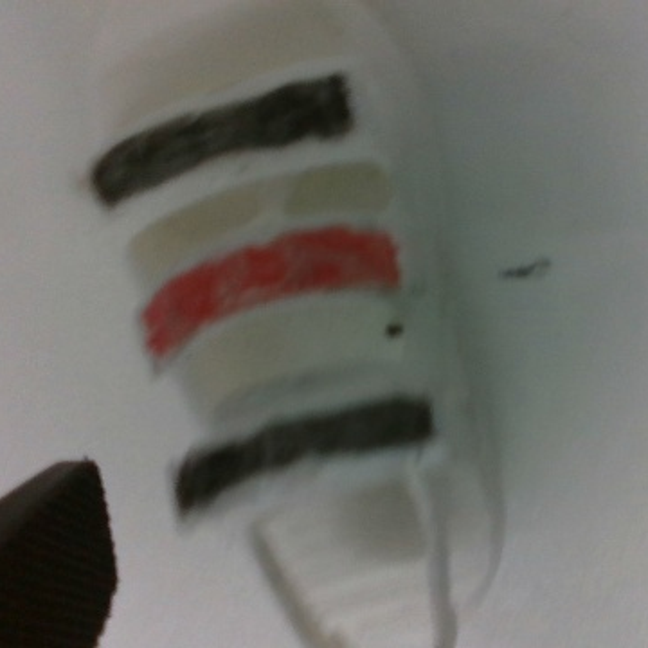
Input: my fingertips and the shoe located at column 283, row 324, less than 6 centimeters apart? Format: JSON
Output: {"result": true}
